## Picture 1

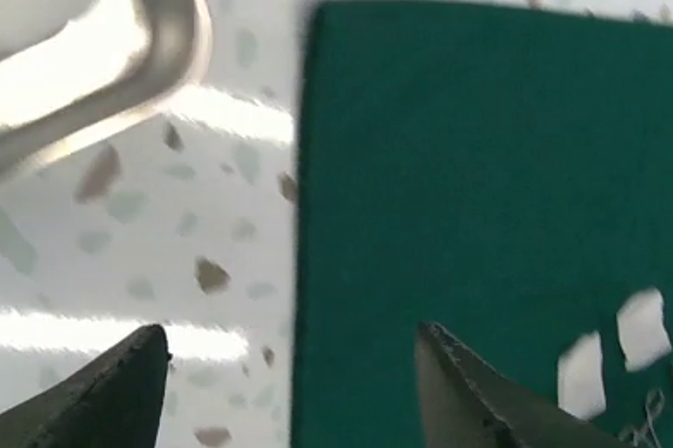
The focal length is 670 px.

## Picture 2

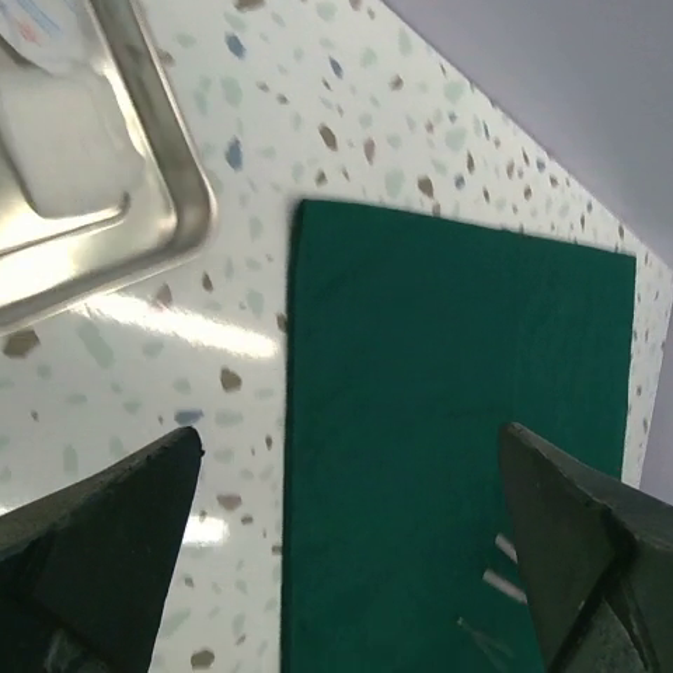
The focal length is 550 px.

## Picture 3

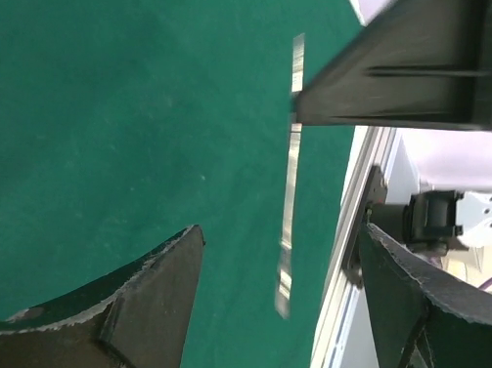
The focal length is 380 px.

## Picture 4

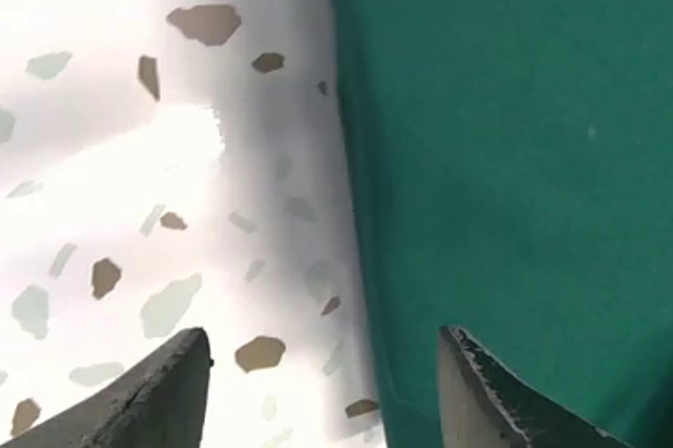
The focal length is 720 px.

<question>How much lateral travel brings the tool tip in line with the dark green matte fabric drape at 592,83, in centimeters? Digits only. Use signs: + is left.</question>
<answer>-7.7</answer>
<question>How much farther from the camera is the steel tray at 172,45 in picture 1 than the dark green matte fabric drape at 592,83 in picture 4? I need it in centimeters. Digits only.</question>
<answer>5.4</answer>
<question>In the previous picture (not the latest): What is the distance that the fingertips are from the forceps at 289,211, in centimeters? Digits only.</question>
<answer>25.7</answer>
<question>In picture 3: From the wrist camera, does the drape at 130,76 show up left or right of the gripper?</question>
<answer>left</answer>
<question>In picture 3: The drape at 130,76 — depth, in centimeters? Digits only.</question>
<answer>24.3</answer>
